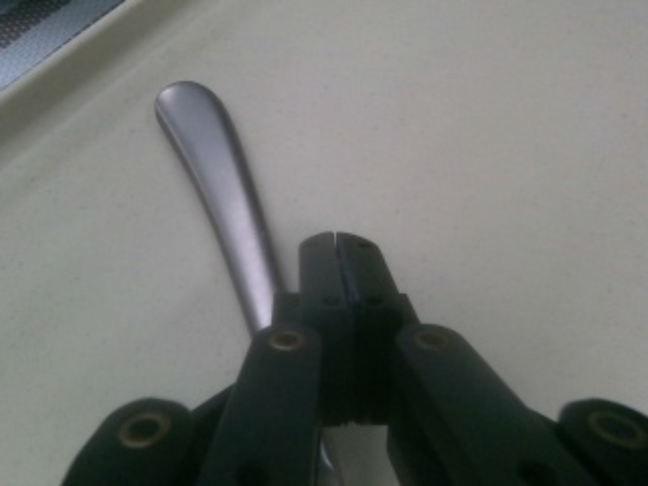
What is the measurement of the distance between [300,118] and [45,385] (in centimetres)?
9.4

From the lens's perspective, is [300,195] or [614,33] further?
[614,33]

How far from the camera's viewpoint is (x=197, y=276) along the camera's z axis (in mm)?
108

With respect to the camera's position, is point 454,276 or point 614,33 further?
point 614,33

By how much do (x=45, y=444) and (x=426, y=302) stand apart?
9.4cm

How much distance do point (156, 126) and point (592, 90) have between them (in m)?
0.13

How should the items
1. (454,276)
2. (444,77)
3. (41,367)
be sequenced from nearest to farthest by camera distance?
(41,367) < (454,276) < (444,77)

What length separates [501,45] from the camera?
0.476 ft

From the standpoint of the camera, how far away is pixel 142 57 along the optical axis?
0.410ft

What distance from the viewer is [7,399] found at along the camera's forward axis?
0.303ft

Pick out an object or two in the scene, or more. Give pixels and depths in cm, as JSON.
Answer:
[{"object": "tray", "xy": [519, 152], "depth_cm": 13.2}]

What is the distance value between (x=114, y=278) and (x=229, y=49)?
0.249 ft

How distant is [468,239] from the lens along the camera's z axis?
0.396 ft

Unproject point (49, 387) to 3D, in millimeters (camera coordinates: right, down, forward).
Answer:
(-62, 33, 94)

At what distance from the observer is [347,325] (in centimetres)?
7.6

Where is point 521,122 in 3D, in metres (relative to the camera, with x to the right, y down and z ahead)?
(0.059, -0.036, 0.136)

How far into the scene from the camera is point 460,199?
12.4 cm

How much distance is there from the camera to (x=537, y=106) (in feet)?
0.46
